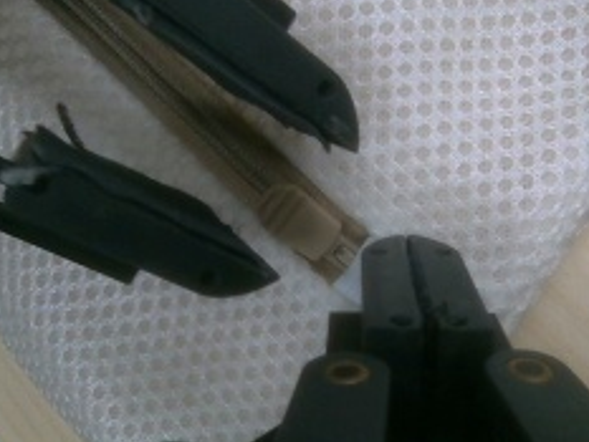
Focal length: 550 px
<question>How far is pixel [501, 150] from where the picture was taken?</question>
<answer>About 4.1 inches.</answer>
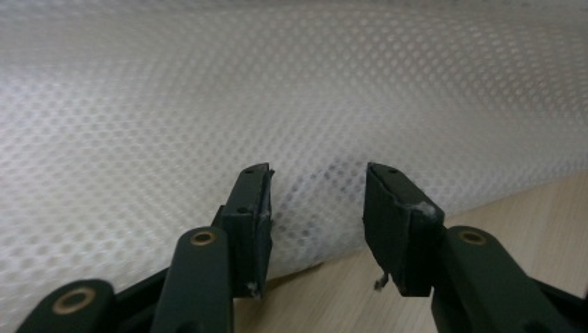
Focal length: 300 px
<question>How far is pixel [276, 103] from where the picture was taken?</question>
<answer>About 4.8 inches.</answer>
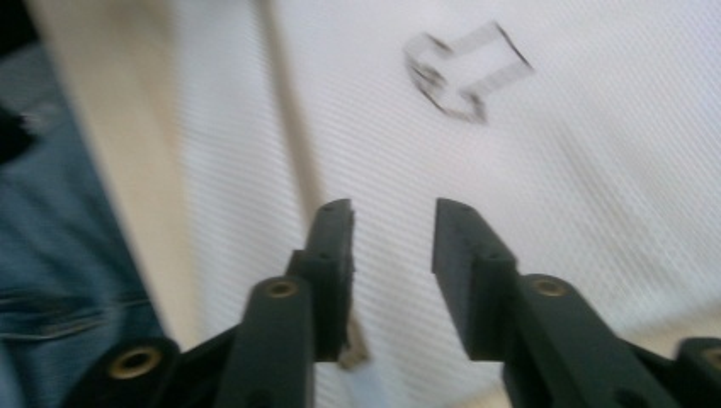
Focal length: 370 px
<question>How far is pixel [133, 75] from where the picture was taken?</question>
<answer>About 9.6 inches.</answer>
